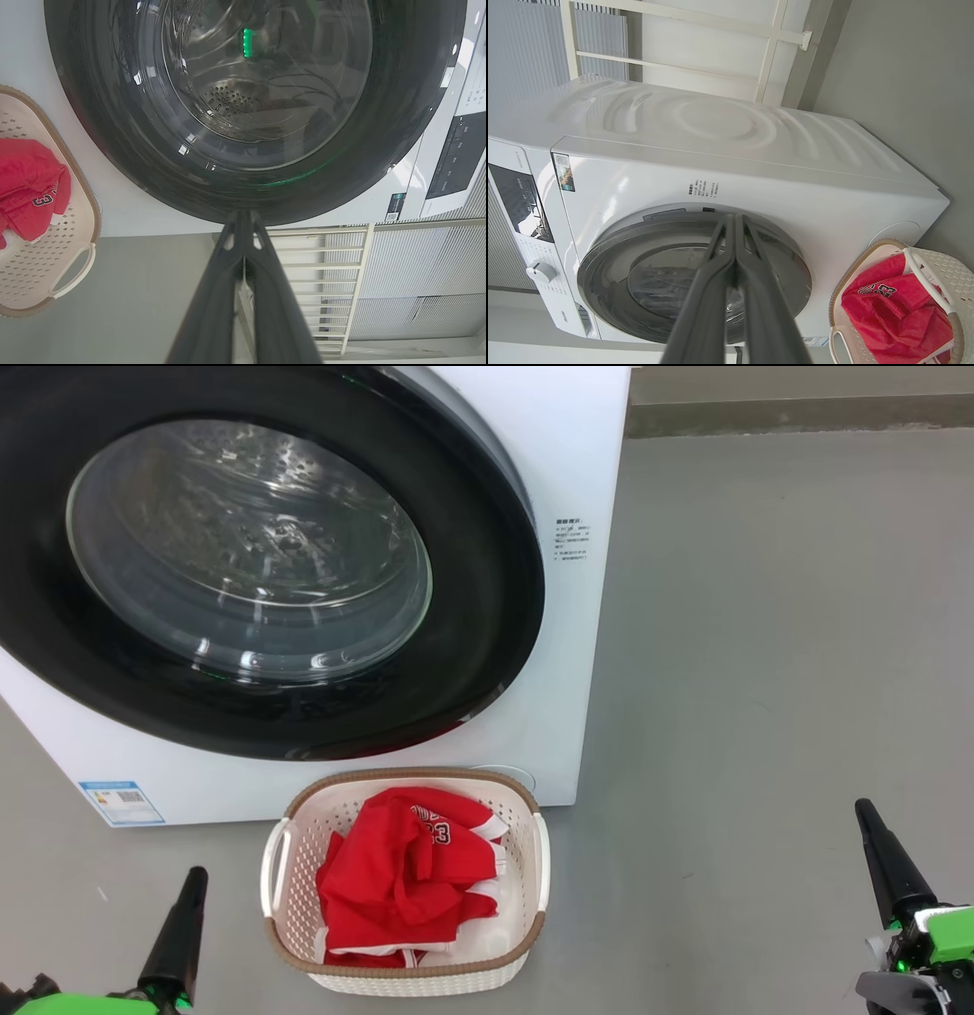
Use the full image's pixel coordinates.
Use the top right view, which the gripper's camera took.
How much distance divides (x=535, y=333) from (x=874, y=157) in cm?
228.1

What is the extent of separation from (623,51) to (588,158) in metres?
0.92

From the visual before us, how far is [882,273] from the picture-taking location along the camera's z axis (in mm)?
451

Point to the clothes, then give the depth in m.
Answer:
(889, 308), 0.418 m

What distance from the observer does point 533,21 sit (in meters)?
0.97

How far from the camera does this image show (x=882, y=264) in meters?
0.45

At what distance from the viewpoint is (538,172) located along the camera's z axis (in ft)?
1.25

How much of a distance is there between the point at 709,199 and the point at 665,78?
3.061ft

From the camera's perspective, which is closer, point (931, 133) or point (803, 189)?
point (803, 189)

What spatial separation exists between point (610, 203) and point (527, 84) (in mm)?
1103

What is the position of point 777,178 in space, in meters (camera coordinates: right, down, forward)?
(0.073, -0.005, 0.397)

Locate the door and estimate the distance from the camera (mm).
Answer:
[788, 263], 434 mm

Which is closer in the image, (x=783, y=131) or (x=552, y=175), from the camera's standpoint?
(x=552, y=175)

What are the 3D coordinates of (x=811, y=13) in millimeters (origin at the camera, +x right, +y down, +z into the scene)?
(340, -709, 1041)

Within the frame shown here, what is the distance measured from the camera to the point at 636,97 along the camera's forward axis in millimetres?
569

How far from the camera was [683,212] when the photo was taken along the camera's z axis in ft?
1.30

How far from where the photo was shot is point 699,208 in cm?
41.1

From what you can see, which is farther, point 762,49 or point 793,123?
point 762,49

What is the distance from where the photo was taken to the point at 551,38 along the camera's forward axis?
1.01 m
